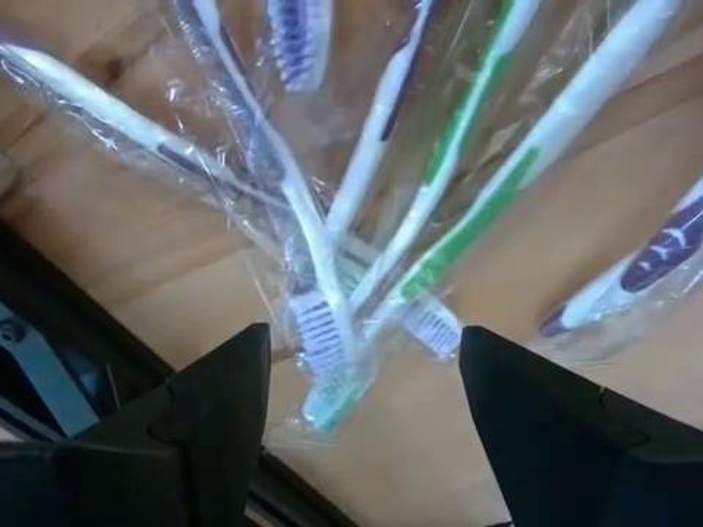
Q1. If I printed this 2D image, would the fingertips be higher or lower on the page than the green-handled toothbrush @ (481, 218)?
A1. Lower

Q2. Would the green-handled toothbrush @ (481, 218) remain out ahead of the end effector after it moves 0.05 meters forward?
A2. No

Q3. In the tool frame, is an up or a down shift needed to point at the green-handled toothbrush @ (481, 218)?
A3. Up

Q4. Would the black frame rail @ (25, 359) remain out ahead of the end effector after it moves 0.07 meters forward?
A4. No

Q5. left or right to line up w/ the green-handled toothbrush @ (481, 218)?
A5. Right

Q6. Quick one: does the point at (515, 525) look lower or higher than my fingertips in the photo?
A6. Lower

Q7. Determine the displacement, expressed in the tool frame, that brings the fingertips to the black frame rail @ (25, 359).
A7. Left 0.110 meters, down 0.028 meters, forward 0.042 meters

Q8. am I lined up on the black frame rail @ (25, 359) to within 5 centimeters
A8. No

